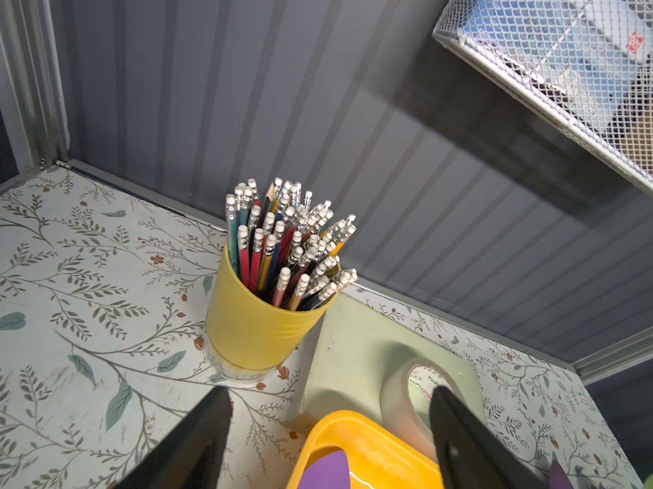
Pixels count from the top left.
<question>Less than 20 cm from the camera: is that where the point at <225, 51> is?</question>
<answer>No.</answer>
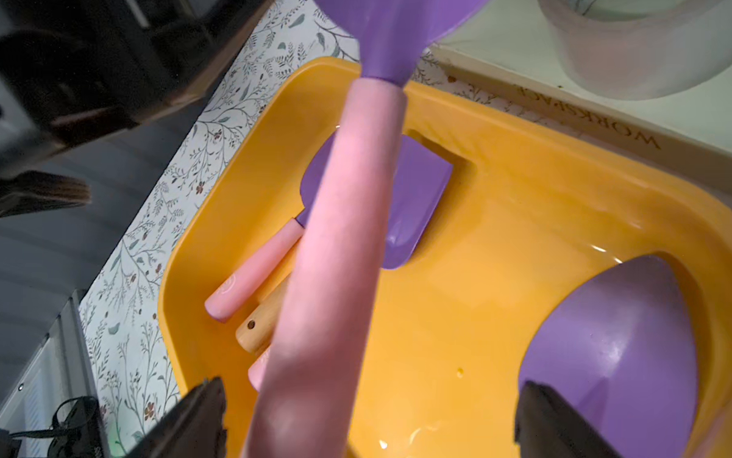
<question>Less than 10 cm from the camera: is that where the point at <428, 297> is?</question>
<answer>No.</answer>
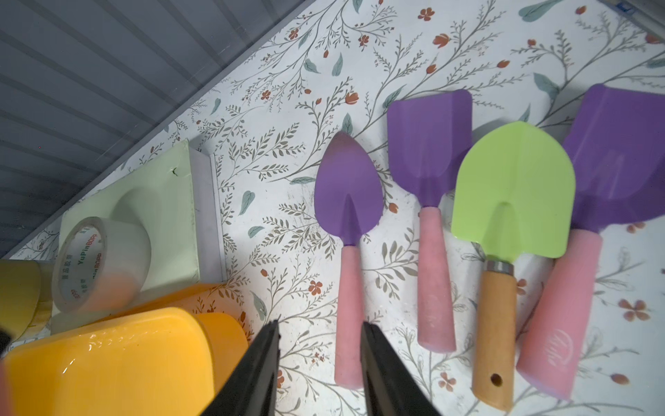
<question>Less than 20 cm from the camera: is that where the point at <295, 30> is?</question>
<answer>No.</answer>
